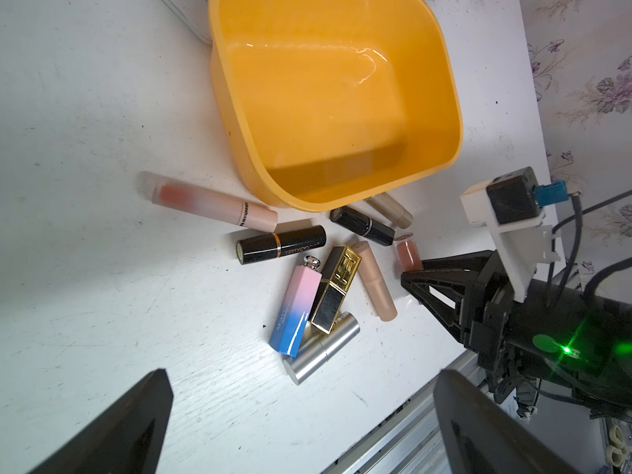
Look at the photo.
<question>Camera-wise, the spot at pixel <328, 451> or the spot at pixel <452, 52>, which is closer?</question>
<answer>the spot at pixel <328, 451></answer>
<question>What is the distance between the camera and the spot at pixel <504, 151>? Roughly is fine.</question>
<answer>47 cm</answer>
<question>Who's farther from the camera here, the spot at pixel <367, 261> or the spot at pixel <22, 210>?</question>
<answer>the spot at pixel <367, 261></answer>
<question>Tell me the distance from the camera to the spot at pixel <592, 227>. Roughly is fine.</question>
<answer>58 cm</answer>
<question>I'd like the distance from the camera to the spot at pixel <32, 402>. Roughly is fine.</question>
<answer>15 cm</answer>
